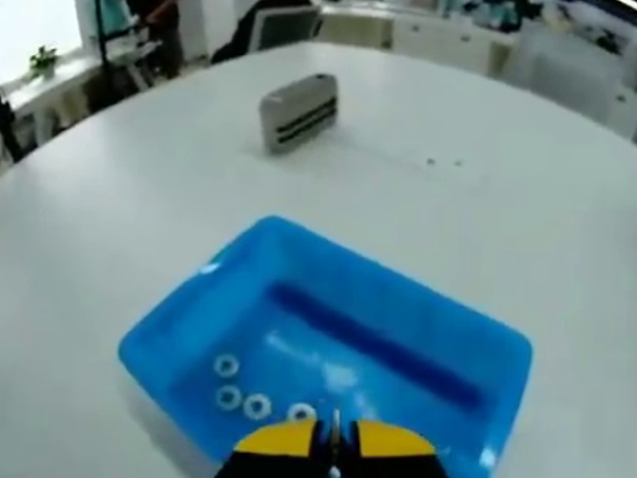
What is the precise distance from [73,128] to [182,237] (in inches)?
21.59

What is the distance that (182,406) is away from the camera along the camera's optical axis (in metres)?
0.118

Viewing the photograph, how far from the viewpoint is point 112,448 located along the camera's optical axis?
0.458ft

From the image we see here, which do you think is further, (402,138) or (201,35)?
(201,35)

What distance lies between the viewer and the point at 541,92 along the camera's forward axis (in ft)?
3.313

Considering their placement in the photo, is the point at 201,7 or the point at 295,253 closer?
the point at 295,253

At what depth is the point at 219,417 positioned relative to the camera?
0.517 ft

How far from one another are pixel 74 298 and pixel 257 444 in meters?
0.235

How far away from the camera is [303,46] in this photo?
907mm

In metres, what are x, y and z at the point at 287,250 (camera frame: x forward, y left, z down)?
(0.200, 0.019, 0.007)

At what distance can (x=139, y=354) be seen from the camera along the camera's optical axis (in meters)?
0.136

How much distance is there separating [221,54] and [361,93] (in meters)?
1.278

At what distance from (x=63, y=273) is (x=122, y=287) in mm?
81

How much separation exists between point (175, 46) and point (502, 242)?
237.4cm

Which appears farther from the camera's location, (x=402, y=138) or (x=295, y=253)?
(x=402, y=138)

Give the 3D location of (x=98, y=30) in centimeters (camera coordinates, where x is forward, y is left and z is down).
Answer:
(110.5, 105.8, -100.9)

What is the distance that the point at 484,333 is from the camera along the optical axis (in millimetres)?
142

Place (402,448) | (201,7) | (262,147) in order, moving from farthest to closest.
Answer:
(201,7) > (262,147) > (402,448)

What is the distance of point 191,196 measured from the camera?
1.041ft

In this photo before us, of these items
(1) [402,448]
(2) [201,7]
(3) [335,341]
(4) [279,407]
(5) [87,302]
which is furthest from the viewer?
(2) [201,7]

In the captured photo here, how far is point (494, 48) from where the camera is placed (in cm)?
181.6

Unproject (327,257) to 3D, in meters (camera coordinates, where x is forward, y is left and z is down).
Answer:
(0.184, -0.005, 0.010)

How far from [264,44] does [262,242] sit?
1.533 metres
